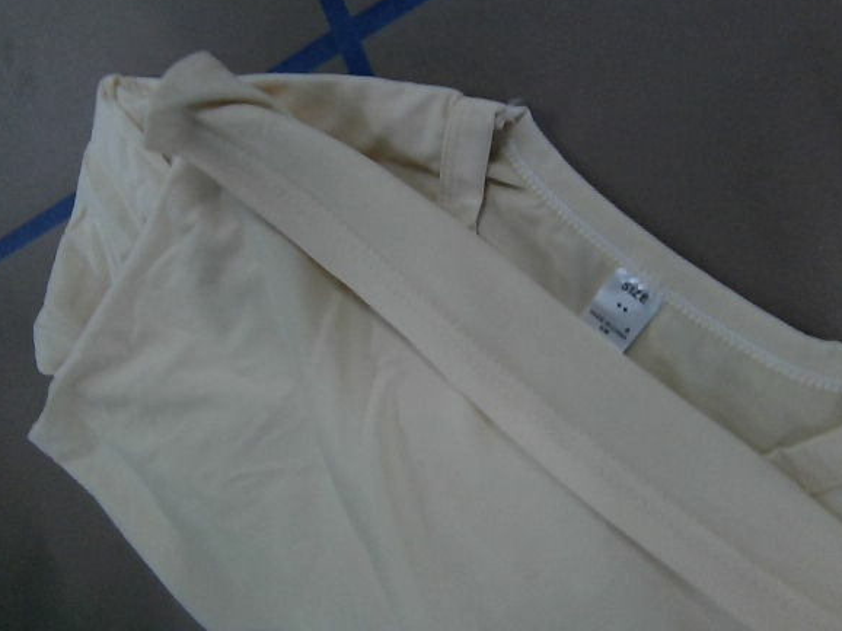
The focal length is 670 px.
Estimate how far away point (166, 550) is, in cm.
34.3
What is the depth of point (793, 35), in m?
0.219
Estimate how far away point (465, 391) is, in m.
0.263
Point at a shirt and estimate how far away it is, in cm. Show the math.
Position in the image: (343, 397)
Endpoints: (35, 341), (822, 341)
Size in the image = 822 − 35 = 787 px
Real size ≈ 34.3 cm
Distance from the camera = focal length × real size ÷ size in the image = 670 × 34.3 ÷ 787 = 29.2 cm
